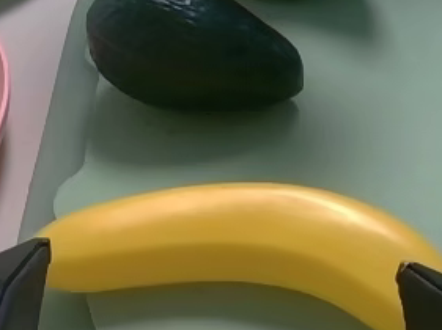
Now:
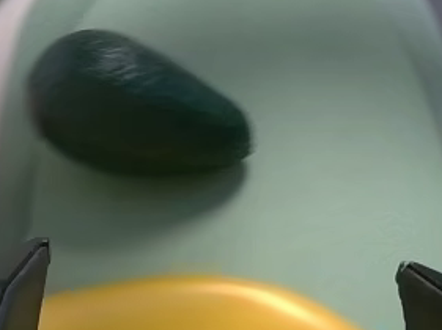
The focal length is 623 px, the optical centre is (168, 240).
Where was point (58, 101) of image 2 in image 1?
[120, 32]
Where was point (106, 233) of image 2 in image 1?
[160, 163]
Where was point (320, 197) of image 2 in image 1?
[370, 131]
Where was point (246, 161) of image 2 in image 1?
[298, 100]
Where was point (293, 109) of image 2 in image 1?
[342, 56]
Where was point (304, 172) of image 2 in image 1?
[354, 110]
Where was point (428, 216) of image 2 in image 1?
out of view
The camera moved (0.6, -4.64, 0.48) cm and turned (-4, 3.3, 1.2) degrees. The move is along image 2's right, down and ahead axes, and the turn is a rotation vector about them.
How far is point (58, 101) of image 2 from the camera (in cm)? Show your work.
Match in image 1: (120, 32)
Lens distortion: small
Corrected for the turn = (120, 32) rotated by (4, -3.3, -1.2) degrees = (77, -18)
Parallax in y = -18 - 101 = -119 px
Pixels from centre = -18 - 240 = -258 px
Depth = (focal length * move down - pixels from centre * move ahead) / parallax = (623 * (-4.64) - (-258) * 0.48) / (-119) = (-2890.72 - (-123.84)) / (-119) = -2766.88 / (-119) = 23.3 cm
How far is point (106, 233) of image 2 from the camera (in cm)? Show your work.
Match in image 1: (160, 163)
Lens distortion: small
Corrected for the turn = (160, 163) rotated by (4, -3.3, -1.2) degrees = (122, 119)
Parallax in y = 119 - 233 = -114 px
Pixels from centre = 119 - 240 = -121 px
Depth = (focal length * move down - pixels from centre * move ahead) / parallax = (623 * (-4.64) - (-121) * 0.48) / (-114) = (-2890.72 - (-58.08)) / (-114) = -2832.64 / (-114) = 24.8 cm
